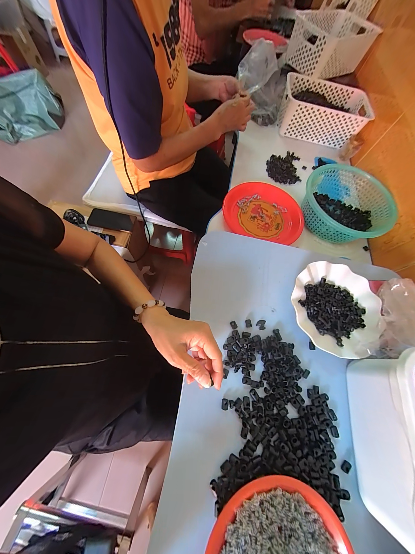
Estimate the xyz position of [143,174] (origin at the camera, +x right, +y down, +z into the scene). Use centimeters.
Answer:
(-21.0, -33.5, 59.0)

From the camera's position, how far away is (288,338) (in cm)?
34.0

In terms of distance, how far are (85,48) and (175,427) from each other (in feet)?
2.334

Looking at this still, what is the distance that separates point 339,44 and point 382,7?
274 millimetres

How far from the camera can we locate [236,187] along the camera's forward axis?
52.7 cm

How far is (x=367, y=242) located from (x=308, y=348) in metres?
0.395

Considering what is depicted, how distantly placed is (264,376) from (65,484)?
2.975 feet

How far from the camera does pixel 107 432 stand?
38.9 cm

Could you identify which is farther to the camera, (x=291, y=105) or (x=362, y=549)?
(x=291, y=105)

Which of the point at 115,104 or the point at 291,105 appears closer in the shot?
the point at 115,104

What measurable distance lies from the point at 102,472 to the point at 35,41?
2828 millimetres

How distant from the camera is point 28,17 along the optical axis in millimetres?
1335

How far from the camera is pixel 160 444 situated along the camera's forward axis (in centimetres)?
81.4

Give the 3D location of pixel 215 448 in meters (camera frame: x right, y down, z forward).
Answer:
(0.013, 0.264, 0.277)

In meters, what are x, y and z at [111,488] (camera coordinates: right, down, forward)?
(-0.360, 0.789, 0.672)

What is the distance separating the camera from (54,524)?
463 millimetres

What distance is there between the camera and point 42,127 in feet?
4.116

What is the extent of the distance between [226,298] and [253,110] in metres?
0.717

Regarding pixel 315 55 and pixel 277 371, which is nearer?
pixel 277 371

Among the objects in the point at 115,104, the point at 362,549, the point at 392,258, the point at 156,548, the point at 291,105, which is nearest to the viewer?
the point at 156,548

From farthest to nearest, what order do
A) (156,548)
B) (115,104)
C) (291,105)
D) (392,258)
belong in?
1. (291,105)
2. (392,258)
3. (115,104)
4. (156,548)

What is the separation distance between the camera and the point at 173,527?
0.238 m

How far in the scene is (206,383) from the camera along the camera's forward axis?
0.817ft
